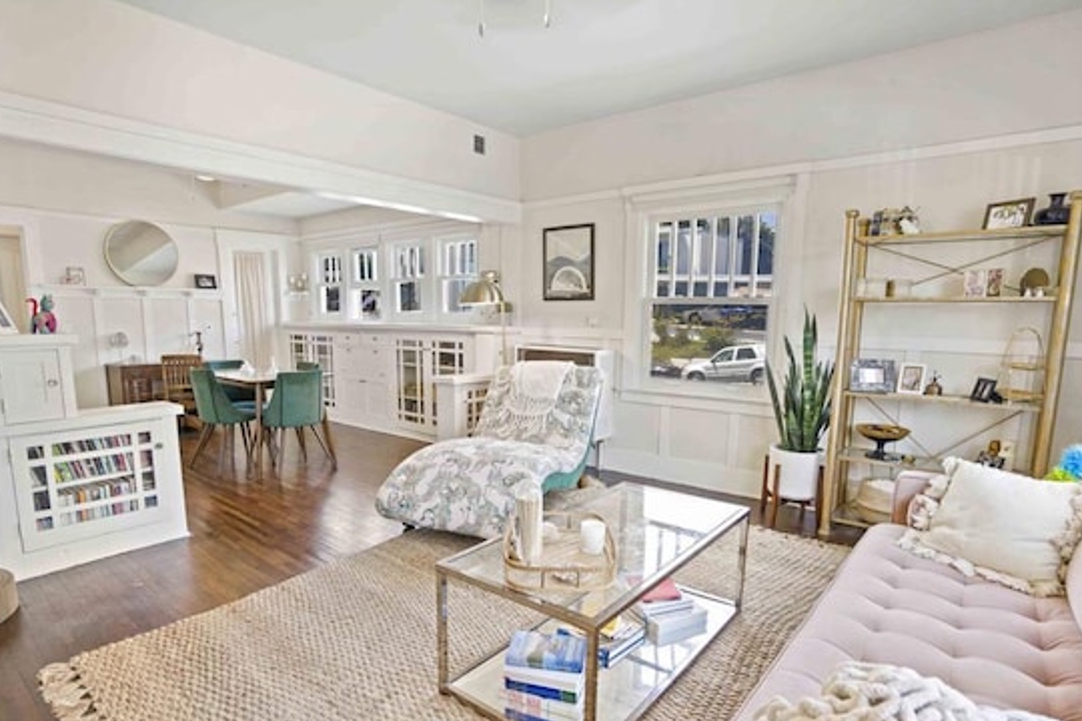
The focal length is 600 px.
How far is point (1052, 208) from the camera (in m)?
2.723
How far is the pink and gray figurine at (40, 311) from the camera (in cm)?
285.2
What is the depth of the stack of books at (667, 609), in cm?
211.7
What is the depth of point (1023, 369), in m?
2.996
